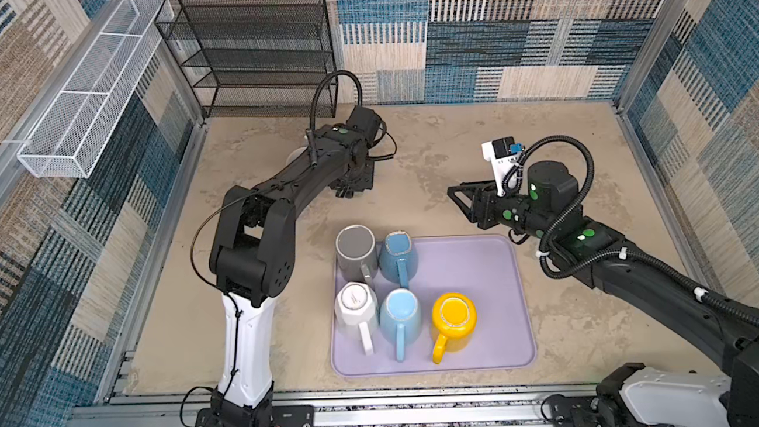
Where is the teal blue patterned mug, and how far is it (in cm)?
(398, 260), 84.8 cm
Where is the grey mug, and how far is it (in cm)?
(355, 246), 84.6 cm
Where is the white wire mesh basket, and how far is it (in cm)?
(77, 125), 73.4 cm
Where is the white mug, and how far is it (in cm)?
(356, 310), 76.9 cm
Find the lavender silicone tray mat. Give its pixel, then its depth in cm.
(467, 307), 78.2 cm
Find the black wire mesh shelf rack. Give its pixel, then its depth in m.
(245, 50), 1.122 m
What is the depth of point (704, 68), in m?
0.943
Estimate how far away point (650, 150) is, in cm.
116.1
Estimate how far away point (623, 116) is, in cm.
125.9
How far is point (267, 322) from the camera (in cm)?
62.4
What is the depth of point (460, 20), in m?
1.074
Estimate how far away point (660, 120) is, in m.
1.110
